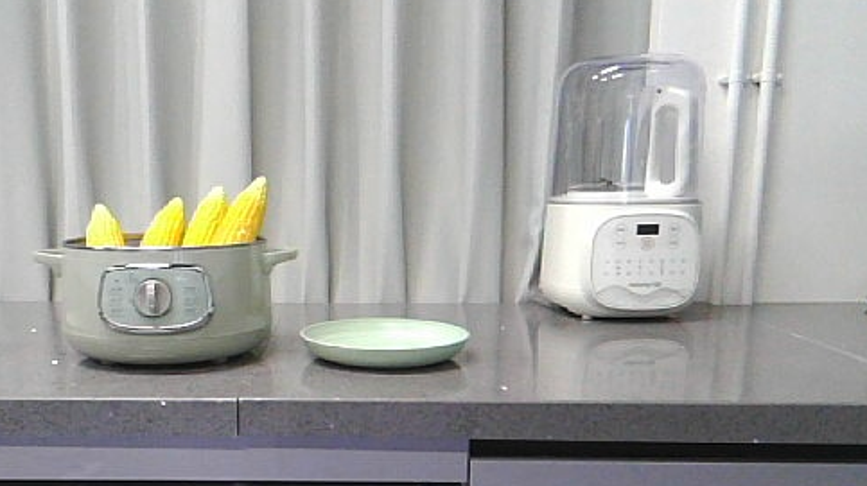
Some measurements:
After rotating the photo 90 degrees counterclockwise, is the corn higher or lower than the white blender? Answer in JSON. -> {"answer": "lower"}
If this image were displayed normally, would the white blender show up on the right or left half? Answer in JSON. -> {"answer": "right"}
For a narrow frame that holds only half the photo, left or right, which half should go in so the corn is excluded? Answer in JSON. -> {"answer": "right"}
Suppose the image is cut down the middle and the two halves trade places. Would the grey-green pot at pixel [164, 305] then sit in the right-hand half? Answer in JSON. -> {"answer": "yes"}
